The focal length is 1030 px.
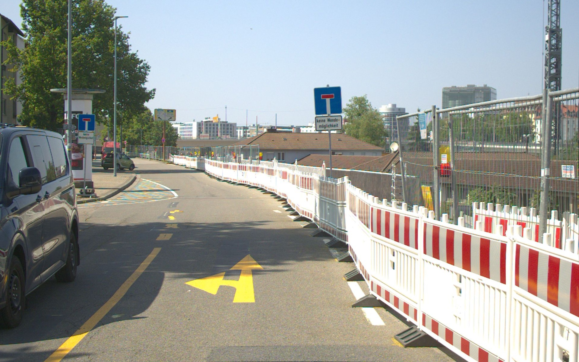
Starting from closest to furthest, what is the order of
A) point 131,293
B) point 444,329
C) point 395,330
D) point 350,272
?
point 444,329 → point 395,330 → point 131,293 → point 350,272

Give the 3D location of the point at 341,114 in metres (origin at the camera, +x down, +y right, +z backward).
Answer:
(-1.36, 1.18, -22.46)

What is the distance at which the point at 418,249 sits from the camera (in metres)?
8.94

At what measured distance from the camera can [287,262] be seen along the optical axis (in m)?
14.9

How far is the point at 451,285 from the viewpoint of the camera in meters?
7.74

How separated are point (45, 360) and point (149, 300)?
3274 mm

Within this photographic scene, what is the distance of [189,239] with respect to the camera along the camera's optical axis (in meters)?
18.6

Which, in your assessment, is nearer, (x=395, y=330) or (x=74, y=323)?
(x=395, y=330)

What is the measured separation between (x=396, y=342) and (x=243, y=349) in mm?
1279

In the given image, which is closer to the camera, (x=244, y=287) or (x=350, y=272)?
(x=244, y=287)

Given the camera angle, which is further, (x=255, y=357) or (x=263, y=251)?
(x=263, y=251)

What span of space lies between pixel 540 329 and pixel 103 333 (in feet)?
15.1

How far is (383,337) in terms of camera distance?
29.1 ft

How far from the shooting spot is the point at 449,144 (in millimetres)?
10528

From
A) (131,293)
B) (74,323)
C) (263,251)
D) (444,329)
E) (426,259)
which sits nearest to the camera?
(444,329)

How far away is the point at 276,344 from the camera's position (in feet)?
28.3

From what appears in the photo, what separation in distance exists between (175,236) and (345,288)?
7.75 m

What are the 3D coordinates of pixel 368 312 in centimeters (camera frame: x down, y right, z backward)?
(133, 80, -1021)

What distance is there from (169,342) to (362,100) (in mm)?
14126

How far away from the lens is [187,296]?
37.8 feet

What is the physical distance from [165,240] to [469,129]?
31.9ft

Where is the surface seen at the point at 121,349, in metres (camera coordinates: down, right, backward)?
(1.40, -1.36, -8.46)

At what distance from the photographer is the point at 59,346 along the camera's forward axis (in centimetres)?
856
